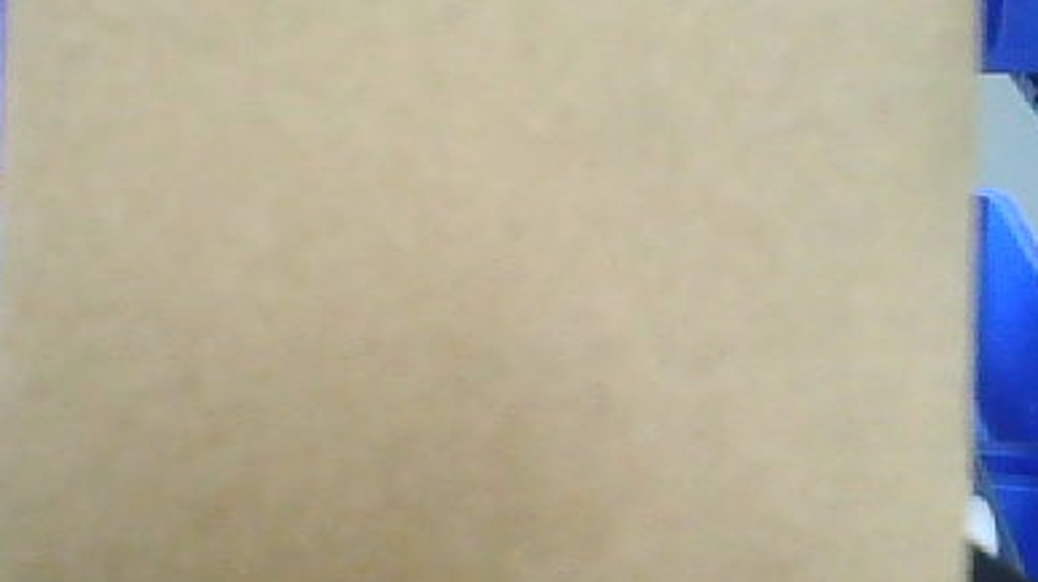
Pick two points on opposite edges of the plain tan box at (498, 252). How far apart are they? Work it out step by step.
True span ≈ 5.4 cm
Opposite edges: (2, 243), (970, 261)
Span in the image = √((970 − 2)² + (261 − 243)²) = 968 px
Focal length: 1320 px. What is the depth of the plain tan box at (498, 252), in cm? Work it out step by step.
Distance = focal length × true span / span in the image = 1320 × 5.4 / 968 = 7.4 cm
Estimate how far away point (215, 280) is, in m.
0.07
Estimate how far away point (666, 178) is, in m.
0.07
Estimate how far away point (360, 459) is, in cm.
7.5
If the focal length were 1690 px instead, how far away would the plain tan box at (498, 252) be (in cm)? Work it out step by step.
Distance = focal length × true span / span in the image = 1690 × 5.4 / 968 = 9.4 cm
